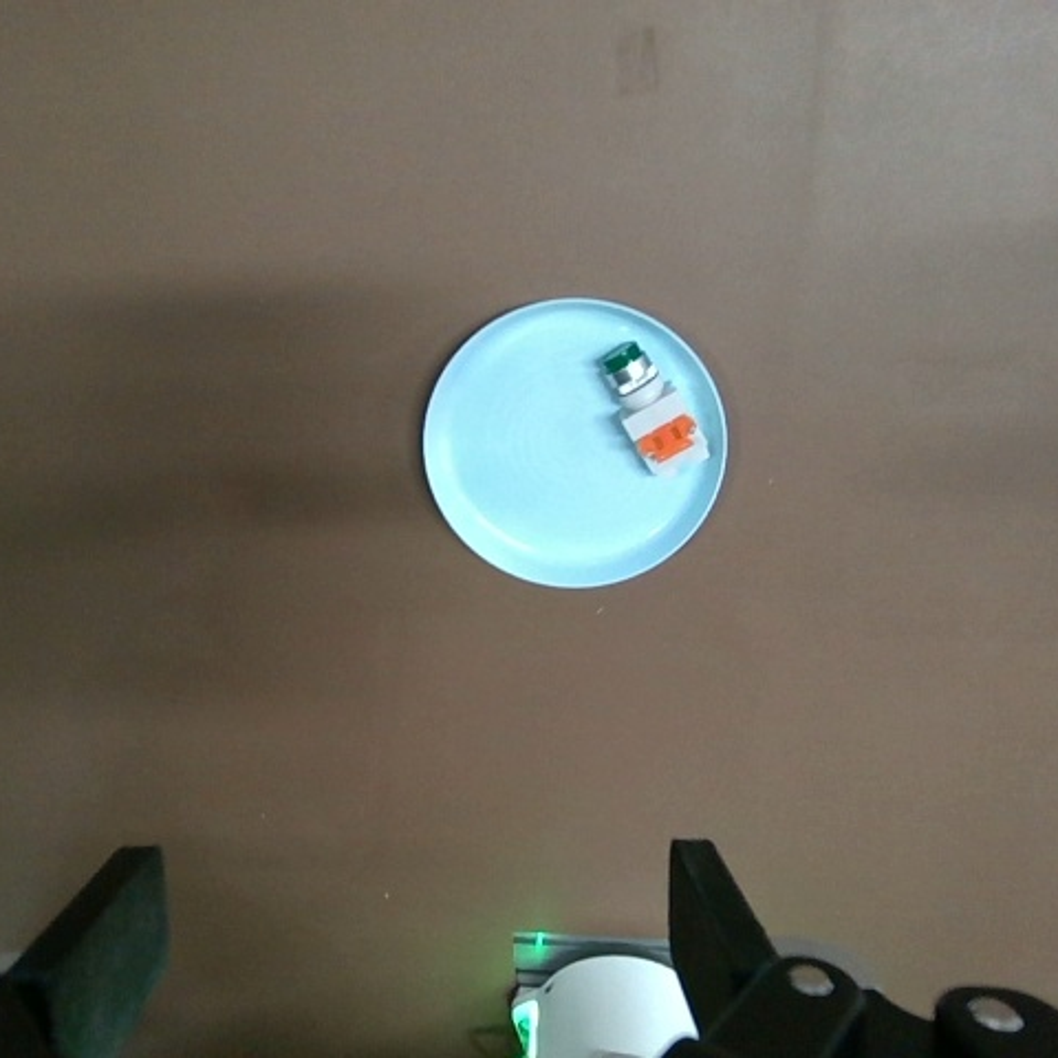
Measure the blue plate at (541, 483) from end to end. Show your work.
Actual span ≈ 18.2 cm
Endpoints: (441, 509), (707, 376)
Span in pixels = √((707 - 441)² + (509 - 376)²) = 297 px
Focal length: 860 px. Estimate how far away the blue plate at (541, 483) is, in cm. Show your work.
Distance = focal length · actual span / span in pixels = 860 · 18.2 / 297 = 52.7 cm
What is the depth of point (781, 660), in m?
0.580
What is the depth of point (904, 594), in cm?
55.0
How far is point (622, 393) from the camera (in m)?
0.495
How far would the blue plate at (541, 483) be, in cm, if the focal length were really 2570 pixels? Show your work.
Distance = focal length · actual span / span in pixels = 2570 · 18.2 / 297 = 157.5 cm
